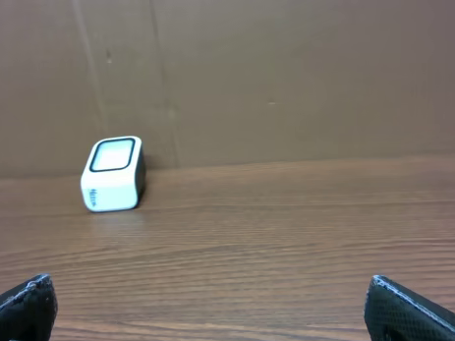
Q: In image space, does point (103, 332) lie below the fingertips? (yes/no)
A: Yes.
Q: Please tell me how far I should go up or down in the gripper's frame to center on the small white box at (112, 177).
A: 143 mm down.
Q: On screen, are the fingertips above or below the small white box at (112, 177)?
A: Below.
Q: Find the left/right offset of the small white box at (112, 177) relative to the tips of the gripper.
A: 158 mm left.
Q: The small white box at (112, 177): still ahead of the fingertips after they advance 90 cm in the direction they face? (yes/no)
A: No.
